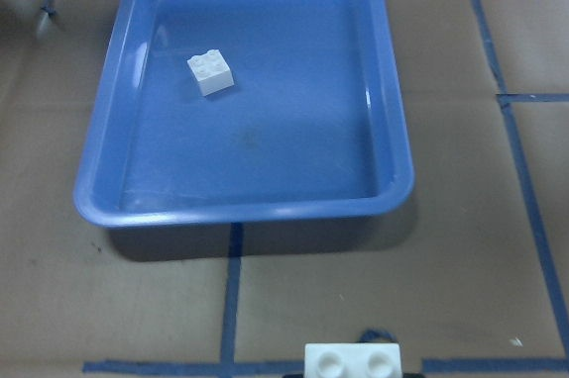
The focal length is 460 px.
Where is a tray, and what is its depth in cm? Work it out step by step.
Location: (302, 141)
Edges: (93, 113), (402, 113)
Apparent size = 402 − 93 = 309 px
Actual size ≈ 26.3 cm
Distance = focal length × actual size ÷ apparent size = 460 × 26.3 ÷ 309 = 39.2 cm
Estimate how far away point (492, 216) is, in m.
0.369
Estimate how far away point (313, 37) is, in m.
0.475
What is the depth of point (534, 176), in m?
0.386
